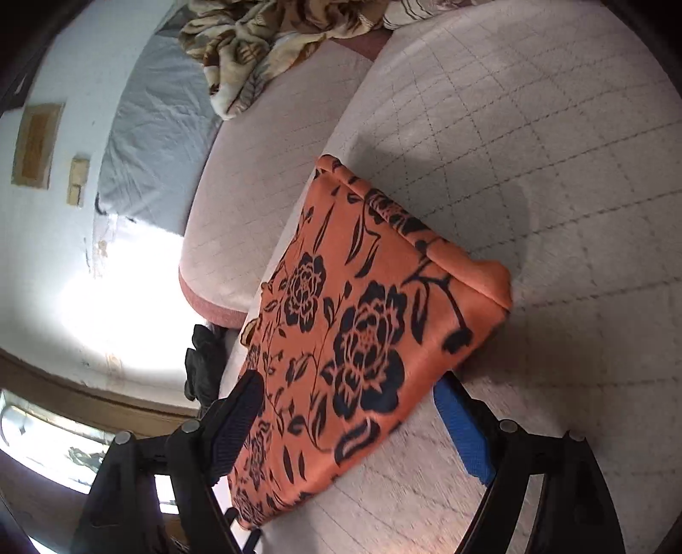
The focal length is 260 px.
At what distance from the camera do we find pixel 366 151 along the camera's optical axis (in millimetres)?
249

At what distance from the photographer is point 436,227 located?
148 mm

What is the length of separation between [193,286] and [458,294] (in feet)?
2.057

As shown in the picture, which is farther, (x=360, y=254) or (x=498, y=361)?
(x=360, y=254)

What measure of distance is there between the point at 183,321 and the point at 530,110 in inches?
45.44

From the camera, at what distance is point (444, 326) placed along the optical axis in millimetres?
93

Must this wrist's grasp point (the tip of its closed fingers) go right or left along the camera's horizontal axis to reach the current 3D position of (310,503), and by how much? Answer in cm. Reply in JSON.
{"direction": "left", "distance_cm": 3.4}

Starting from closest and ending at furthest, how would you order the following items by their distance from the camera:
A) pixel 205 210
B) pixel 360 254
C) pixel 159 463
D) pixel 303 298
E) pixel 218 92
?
pixel 159 463 < pixel 360 254 < pixel 303 298 < pixel 218 92 < pixel 205 210

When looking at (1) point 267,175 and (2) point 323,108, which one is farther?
(1) point 267,175

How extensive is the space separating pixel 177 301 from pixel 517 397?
1060 millimetres

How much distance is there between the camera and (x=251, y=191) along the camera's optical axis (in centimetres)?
45.1

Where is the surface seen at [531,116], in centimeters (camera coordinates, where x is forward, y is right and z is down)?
(9.3, 10.5, -10.4)

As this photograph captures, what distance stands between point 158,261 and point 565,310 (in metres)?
1.001

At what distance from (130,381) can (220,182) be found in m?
1.281

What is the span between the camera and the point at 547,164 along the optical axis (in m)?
0.087

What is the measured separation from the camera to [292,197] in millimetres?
465

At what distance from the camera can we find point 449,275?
0.095 meters

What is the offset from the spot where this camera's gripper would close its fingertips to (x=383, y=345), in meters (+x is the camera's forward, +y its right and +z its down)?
(-0.009, 0.017, -0.015)

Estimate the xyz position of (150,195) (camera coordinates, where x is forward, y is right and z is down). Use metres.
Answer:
(0.503, -0.507, -0.270)

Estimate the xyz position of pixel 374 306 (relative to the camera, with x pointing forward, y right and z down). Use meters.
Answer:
(0.134, 0.015, 0.004)

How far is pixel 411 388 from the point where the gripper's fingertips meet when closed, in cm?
3.6

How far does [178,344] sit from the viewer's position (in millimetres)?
993

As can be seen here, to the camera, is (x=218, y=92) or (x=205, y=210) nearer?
(x=218, y=92)

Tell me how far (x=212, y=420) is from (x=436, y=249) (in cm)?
10.6

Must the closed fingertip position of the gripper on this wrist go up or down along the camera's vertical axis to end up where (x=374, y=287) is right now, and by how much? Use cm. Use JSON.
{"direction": "up", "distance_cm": 4.3}

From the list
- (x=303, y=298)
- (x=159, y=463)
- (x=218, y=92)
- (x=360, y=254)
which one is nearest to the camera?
(x=159, y=463)

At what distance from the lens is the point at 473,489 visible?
0.087 meters
